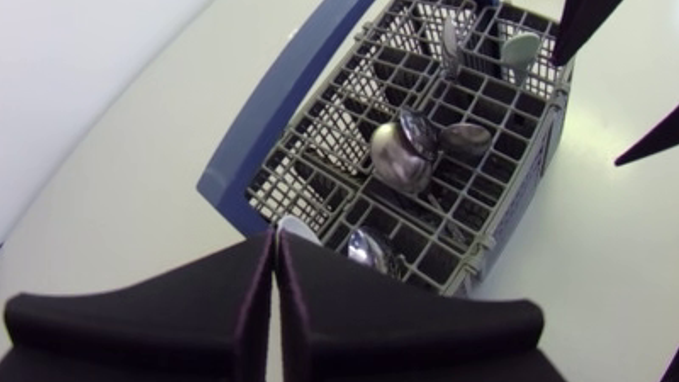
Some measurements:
Query: As seen in the photo, which lies farther from the camera: the surface at 482,61 or the surface at 328,294?
Result: The surface at 482,61
Query: Need the farther of the surface at 601,92 and the surface at 591,265 from the camera.
Result: The surface at 601,92
Query: Depth estimate for the surface at 116,85, please. [centimetres]
Result: Approx. 61cm
Query: From the camera, how far is the surface at 474,2 (centimetres)?
Result: Approx. 23cm
